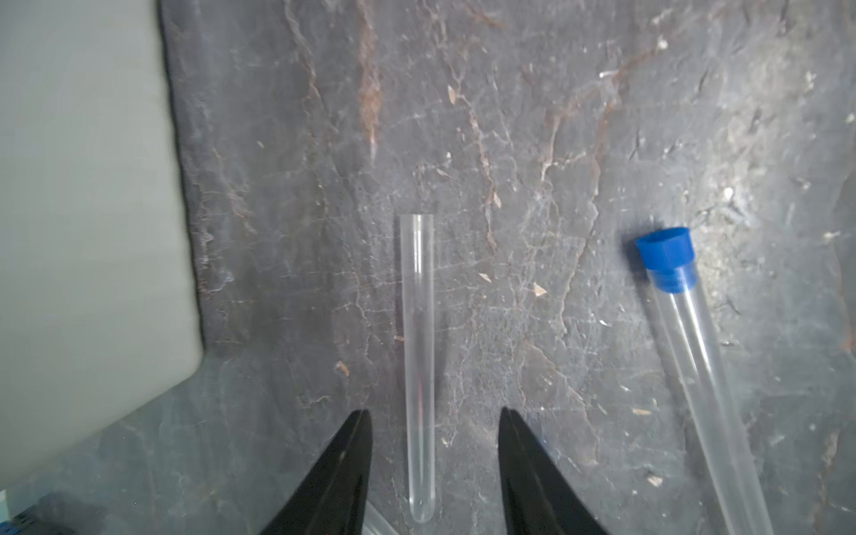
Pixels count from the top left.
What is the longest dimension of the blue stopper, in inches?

0.9in.

